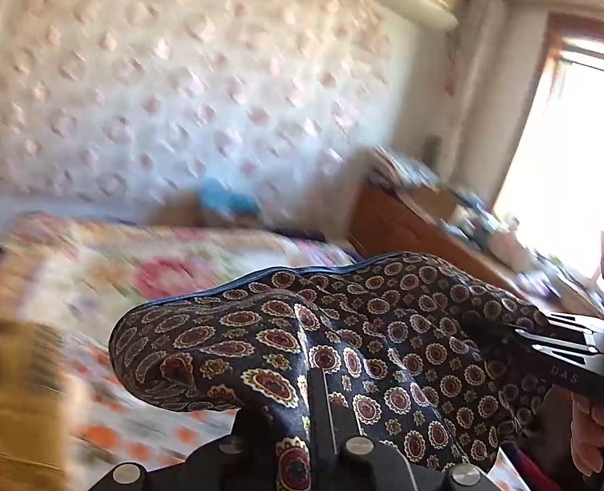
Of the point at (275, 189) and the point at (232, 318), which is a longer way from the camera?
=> The point at (275, 189) is further.
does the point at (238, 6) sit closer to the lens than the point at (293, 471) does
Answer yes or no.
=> No
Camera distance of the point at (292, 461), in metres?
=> It's roughly 0.07 m from the lens.
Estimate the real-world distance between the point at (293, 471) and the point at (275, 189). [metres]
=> approx 2.10 m
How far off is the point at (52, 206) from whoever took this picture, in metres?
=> Roughly 1.62 m.
